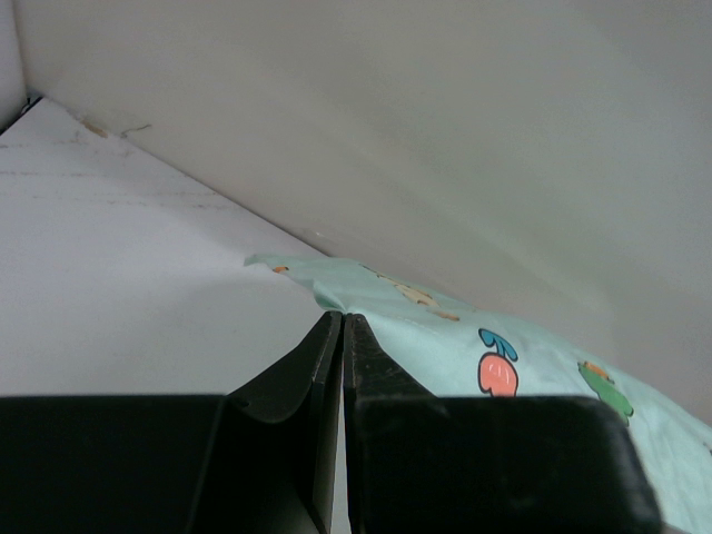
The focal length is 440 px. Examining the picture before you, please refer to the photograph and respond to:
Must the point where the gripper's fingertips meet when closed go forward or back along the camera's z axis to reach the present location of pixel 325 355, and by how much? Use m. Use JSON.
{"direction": "back", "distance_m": 0.047}

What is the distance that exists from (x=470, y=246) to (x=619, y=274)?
175 millimetres

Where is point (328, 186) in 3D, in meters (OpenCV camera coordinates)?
(-0.035, -0.100, 0.500)

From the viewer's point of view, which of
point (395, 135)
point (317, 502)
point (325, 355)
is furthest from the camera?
point (395, 135)

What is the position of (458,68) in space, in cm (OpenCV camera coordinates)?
(8.1, -16.7, 35.4)

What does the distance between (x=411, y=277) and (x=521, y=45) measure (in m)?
0.339

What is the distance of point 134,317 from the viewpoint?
447 millimetres

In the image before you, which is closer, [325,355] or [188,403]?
[188,403]

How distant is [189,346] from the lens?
0.465m

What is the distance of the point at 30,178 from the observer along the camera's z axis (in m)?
0.444

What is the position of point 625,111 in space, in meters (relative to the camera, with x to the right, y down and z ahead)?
(0.217, -0.131, 0.351)

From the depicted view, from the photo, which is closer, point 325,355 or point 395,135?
point 325,355

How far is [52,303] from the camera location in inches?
16.25

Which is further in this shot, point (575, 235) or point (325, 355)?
point (575, 235)

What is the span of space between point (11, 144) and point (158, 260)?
18.6 cm

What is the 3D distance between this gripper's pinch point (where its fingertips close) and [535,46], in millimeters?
293

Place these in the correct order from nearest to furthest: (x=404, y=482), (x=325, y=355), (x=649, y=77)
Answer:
(x=404, y=482), (x=325, y=355), (x=649, y=77)

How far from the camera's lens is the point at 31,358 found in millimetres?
388

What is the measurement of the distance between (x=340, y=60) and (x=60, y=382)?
381mm

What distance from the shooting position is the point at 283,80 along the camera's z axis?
401 mm

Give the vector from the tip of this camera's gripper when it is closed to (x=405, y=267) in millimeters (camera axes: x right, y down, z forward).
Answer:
(69, -24, 444)

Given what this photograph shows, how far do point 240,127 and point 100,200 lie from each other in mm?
176

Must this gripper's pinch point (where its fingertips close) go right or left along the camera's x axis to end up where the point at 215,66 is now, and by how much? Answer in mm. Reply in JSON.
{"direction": "left", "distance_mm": 129}

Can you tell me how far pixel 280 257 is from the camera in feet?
1.850

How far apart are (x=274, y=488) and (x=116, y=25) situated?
474mm

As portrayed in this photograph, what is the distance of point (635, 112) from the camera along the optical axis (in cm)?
35.0

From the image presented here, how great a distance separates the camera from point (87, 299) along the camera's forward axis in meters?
0.430
